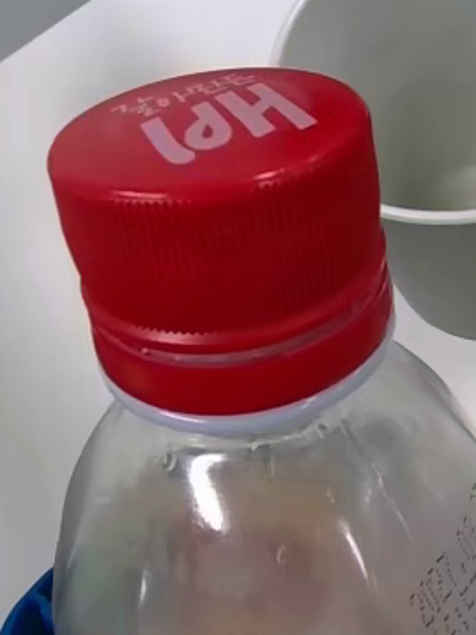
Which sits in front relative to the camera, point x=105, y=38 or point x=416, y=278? Comparing how far point x=105, y=38 and point x=416, y=278 are from the camera, the nearer is point x=416, y=278.
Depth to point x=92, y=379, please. Relative to the camera, point x=92, y=379 sits at a depth of 0.636 meters.
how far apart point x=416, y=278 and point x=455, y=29 A string stretched from point x=416, y=278 to point x=455, y=29 would measure 0.174 meters.
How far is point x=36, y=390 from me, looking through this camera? Point x=36, y=390 is at a depth of 0.654 meters.
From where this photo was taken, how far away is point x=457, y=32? The range from the camera to point x=457, y=32 is 0.450 meters.
